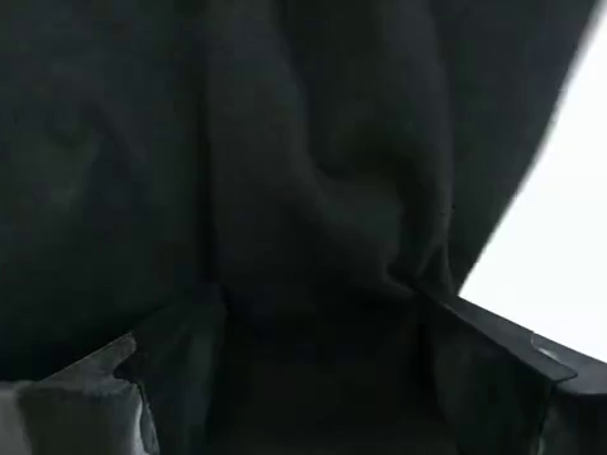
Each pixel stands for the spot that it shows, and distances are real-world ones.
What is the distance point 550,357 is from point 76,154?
11.0cm

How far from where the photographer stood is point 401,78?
10.4 cm

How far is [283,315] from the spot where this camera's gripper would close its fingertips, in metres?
0.010

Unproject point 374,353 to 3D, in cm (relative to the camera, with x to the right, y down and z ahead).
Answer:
(1.9, 3.4, 11.3)

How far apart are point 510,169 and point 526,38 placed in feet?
0.115

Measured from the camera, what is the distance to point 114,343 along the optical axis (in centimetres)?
6.9

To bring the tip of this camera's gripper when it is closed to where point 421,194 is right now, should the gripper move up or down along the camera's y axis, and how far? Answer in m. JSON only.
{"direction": "up", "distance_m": 0.029}

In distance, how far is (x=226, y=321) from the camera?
10.9 cm

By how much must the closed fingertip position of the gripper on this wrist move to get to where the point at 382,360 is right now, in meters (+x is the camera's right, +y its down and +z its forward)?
(0.018, 0.016, 0.003)

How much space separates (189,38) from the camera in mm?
100

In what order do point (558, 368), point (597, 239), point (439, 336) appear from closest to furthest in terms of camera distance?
point (558, 368), point (439, 336), point (597, 239)

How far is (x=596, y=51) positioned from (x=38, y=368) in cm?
18.9

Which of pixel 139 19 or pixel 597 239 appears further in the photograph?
pixel 597 239

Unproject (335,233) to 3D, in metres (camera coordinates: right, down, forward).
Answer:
(0.008, 0.001, 0.105)

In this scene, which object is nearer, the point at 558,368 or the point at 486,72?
the point at 558,368

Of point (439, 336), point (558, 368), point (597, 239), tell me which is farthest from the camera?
point (597, 239)

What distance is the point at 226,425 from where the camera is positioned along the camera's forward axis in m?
0.110

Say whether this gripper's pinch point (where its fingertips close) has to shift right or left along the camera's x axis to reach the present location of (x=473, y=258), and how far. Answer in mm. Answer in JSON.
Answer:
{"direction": "right", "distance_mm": 47}

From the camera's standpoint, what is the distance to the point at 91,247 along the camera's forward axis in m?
0.104

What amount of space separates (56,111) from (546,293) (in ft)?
0.497

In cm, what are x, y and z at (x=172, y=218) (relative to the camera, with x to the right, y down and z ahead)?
(-3.5, -0.2, 10.6)

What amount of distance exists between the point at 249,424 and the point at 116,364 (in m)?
0.061

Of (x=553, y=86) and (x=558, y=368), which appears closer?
(x=558, y=368)

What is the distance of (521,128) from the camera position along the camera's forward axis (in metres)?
0.119

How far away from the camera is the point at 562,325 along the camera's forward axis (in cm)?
13.3

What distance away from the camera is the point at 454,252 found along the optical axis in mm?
120

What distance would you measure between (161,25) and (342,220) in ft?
0.217
